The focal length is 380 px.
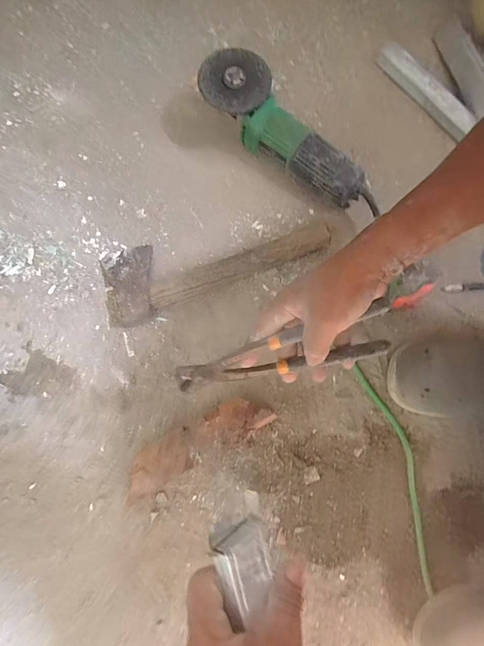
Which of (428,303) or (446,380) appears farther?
(428,303)

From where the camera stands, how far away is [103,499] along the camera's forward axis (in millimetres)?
463

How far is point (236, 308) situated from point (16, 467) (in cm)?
34.1

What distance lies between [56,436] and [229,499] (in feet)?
0.752

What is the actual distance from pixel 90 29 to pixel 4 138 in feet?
0.794

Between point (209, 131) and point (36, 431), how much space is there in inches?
19.24

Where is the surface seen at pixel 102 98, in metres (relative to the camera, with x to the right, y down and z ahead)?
(-0.224, -0.360, 0.607)

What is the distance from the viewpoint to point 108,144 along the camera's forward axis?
58.3 centimetres

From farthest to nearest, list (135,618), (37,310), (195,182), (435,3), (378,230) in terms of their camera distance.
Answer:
(435,3) → (195,182) → (37,310) → (135,618) → (378,230)

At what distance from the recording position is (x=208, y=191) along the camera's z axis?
56.6 centimetres

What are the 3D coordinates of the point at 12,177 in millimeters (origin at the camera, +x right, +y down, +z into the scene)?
(-343, -216, 565)

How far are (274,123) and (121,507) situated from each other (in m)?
0.529

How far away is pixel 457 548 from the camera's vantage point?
1.514 ft

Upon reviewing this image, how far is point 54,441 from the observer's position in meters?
0.474

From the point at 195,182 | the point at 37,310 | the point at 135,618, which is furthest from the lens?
the point at 195,182

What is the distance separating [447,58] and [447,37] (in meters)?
0.035

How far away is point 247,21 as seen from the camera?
0.616 metres

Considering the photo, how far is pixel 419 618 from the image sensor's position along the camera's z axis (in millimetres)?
426

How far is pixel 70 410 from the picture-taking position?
19.04 inches

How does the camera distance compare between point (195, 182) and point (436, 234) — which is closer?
point (436, 234)

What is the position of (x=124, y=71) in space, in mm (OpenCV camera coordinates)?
(-191, -407, 614)

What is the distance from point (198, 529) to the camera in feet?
1.500
